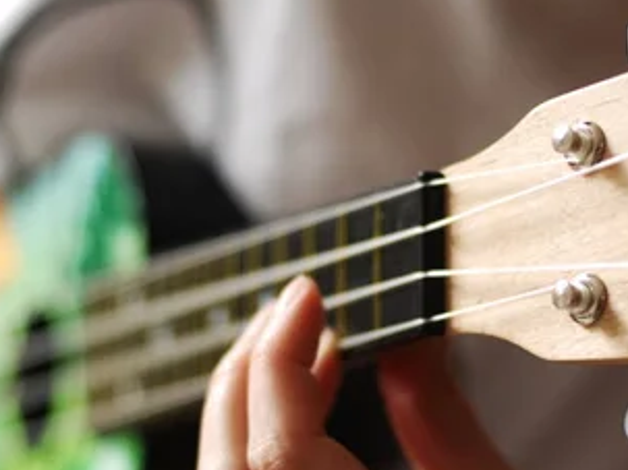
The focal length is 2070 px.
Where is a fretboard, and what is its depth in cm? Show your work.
Position in the image: (251, 270)
Edges: (86, 369), (438, 232)
Apparent size = sqrt((438 - 86)^2 + (369 - 232)^2) = 378 px
Physical size: about 11.5 cm
Depth = focal length * physical size / apparent size = 2070 * 11.5 / 378 = 63.0 cm
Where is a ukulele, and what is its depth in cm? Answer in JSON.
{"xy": [473, 243], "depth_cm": 52.4}
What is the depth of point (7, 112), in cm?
79.5
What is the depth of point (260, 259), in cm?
61.6
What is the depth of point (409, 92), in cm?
65.2
